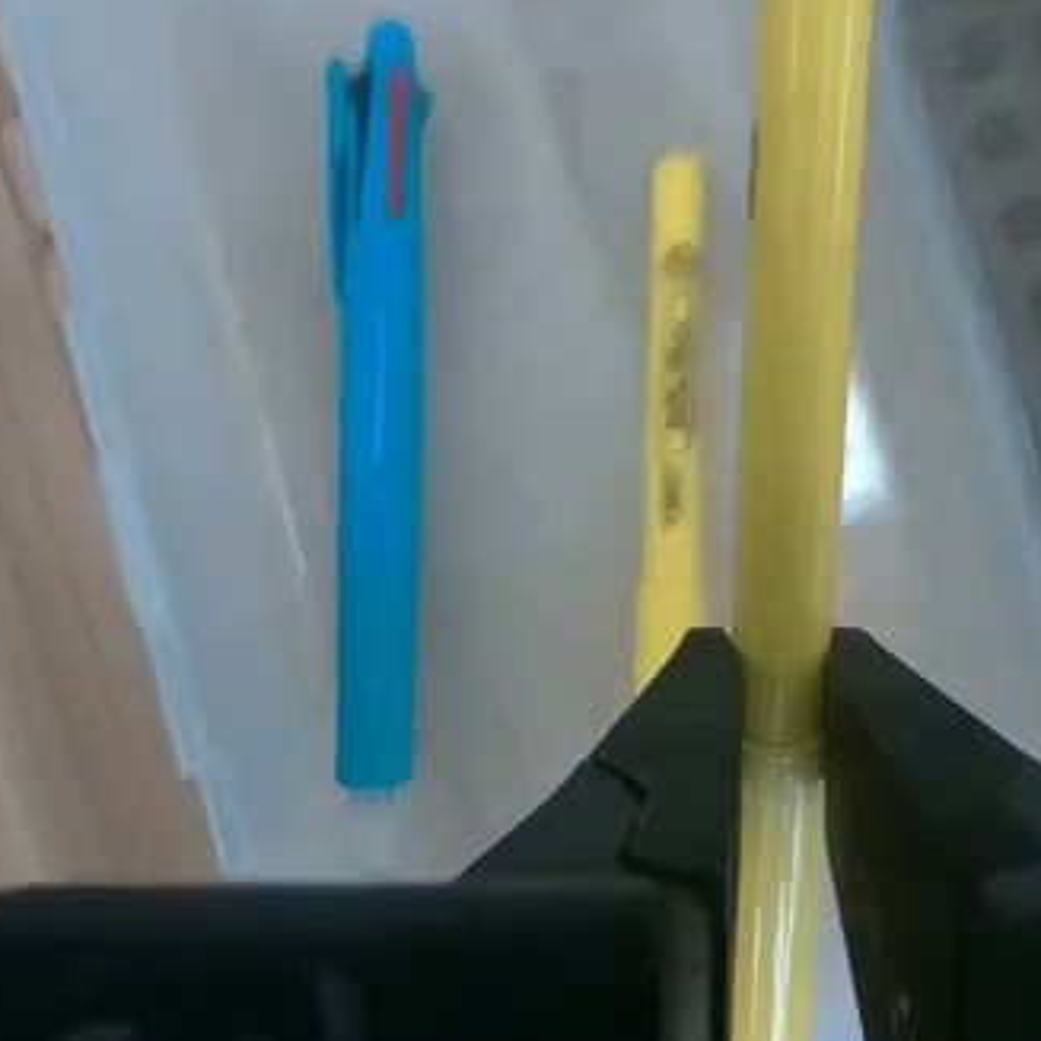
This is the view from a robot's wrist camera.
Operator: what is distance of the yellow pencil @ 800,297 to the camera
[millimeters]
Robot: 90 mm
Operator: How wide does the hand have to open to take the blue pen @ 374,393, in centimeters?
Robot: 1.5 cm
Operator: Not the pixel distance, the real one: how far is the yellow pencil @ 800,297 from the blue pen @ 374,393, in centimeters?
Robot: 10.8 cm
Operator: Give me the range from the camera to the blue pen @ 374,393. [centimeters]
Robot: 17.8 cm
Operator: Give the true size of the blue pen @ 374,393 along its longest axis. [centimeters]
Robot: 13.5 cm
